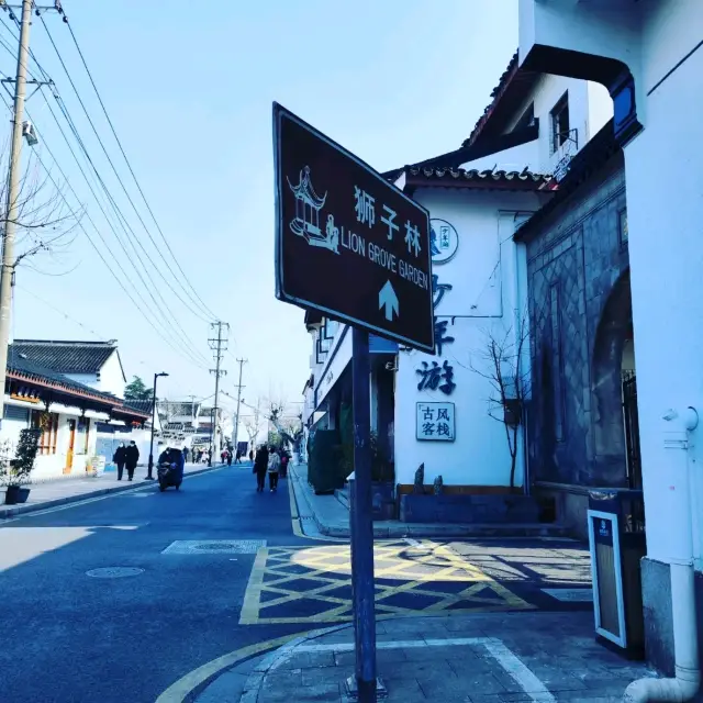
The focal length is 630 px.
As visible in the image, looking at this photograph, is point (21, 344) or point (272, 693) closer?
point (272, 693)

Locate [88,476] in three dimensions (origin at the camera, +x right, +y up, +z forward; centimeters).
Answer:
(-1321, -626, 3153)

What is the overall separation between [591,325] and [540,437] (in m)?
2.93

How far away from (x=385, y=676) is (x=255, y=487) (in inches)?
934

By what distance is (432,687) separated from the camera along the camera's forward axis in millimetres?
4078

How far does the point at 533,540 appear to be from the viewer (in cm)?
1101

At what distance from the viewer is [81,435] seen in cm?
3222

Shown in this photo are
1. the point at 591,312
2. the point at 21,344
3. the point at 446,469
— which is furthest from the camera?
the point at 21,344

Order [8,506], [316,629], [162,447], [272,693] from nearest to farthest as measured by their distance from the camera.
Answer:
[272,693], [316,629], [8,506], [162,447]

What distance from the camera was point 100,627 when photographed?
573 centimetres

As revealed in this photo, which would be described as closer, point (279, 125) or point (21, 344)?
point (279, 125)

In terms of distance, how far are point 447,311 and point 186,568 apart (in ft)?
24.1

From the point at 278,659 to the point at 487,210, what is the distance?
10.9 m

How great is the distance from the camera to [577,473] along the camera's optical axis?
35.7ft

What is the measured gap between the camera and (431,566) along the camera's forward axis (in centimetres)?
872

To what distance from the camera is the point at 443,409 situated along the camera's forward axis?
12852 mm

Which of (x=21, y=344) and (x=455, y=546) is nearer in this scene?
(x=455, y=546)

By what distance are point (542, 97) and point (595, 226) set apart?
6.77 m

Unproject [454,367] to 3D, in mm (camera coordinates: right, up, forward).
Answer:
(2125, -330, 12992)

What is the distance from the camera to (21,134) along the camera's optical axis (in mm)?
14531

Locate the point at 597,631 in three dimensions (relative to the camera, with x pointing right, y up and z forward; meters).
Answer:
(1.96, -2.23, 5.01)

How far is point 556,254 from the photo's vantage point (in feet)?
38.8

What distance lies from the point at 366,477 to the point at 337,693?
166 cm
